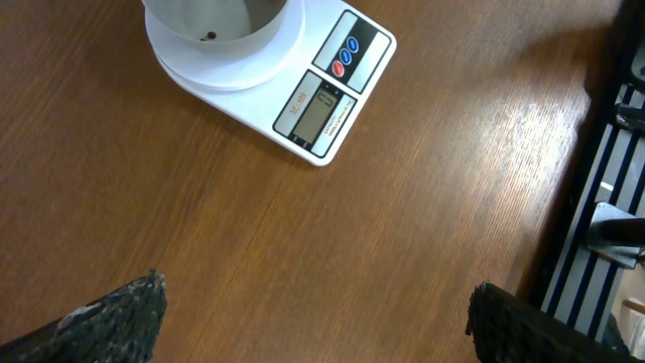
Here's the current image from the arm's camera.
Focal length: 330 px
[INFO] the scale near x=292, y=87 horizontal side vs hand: left
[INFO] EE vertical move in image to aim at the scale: up
